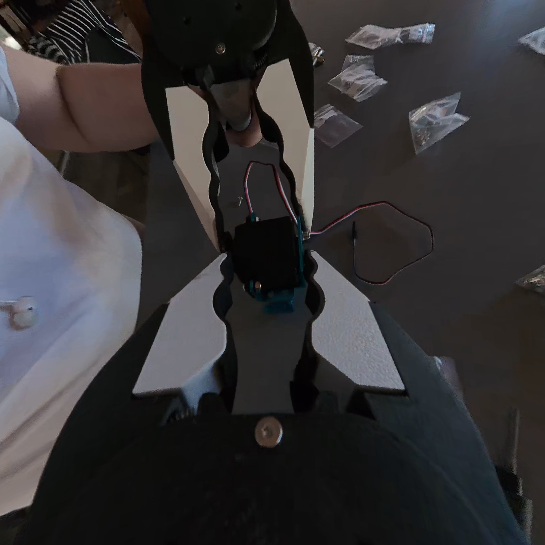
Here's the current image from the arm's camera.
Q: What's the 3D distance the table at (392, 176) to the loose screw at (239, 200)? Roughly is fine.
A: The straight-line distance between the table at (392, 176) and the loose screw at (239, 200) is 0.15 m.
Q: I need to know which of the loose screw at (239, 200) and the table at (392, 176) is farther from the camera.
A: Checking the loose screw at (239, 200) against the table at (392, 176), the farther from the camera turns out to be the loose screw.
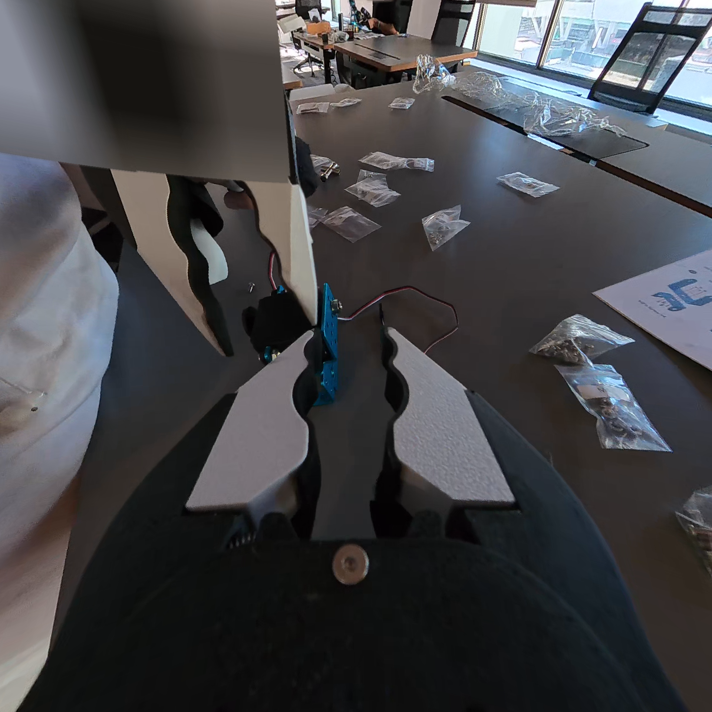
Q: What's the 3D distance the servo at (263, 311) to the blue bracket at (329, 338)? Roughly is fine.
A: The straight-line distance between the servo at (263, 311) and the blue bracket at (329, 338) is 0.04 m.
Q: I need to know which of the loose screw at (252, 286) and the blue bracket at (329, 338) is farther from the camera.
A: Checking the loose screw at (252, 286) against the blue bracket at (329, 338), the farther from the camera turns out to be the loose screw.
